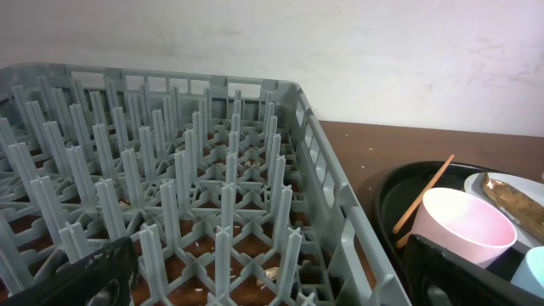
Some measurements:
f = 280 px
1. Is the gripper located left or right of the chopstick @ <399, 224> in the camera view?
A. right
B. left
B
2. Is the pale pink cup @ <460, 222> to the left or right of the gripper in the image?
A. right
B. left
A
3. If the gripper were moved 30 centimeters forward, would its fingertips stop short of the pale pink cup @ <460, 222>?
A. No
B. Yes
A
